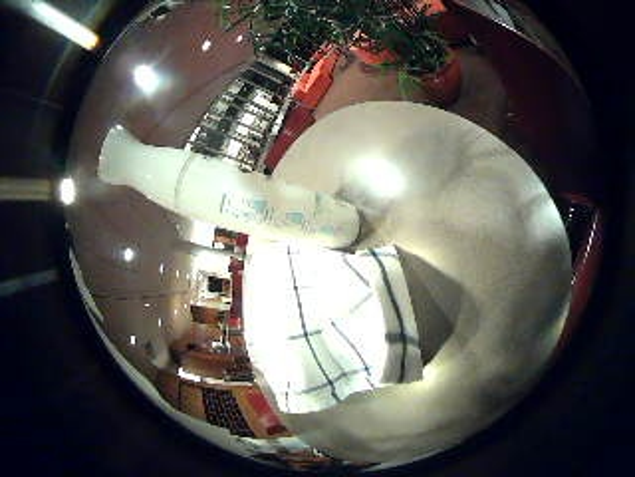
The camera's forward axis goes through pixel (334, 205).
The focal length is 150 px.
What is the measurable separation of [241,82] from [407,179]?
6.764 metres

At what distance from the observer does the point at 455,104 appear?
0.755m

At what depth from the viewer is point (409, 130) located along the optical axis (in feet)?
0.443

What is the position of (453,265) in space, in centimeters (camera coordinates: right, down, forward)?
(7.6, 4.5, 7.8)

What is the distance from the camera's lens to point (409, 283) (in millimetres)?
94

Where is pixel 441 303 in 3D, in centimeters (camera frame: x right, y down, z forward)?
(6.9, 7.0, 7.3)

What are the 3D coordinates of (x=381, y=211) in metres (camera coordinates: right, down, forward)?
(0.040, 0.013, 0.134)

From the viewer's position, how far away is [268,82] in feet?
14.565

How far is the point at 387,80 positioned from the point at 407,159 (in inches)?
79.50

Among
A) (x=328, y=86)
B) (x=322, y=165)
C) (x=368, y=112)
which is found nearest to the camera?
(x=368, y=112)

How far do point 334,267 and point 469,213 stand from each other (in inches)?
4.78

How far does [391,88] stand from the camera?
1384 mm

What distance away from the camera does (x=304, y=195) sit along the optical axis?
120mm

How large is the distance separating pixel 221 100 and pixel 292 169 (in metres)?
5.900

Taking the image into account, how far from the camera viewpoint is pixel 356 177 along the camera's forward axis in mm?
176

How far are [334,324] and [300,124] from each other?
31.18 inches

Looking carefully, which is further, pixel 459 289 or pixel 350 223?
pixel 350 223

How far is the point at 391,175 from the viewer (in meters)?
0.137

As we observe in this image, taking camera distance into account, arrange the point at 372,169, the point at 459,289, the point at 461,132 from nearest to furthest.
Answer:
the point at 459,289
the point at 461,132
the point at 372,169

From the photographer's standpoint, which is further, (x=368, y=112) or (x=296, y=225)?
(x=368, y=112)

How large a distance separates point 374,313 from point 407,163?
0.426 feet

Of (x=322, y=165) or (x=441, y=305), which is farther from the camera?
(x=322, y=165)

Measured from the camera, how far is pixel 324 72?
10.456ft
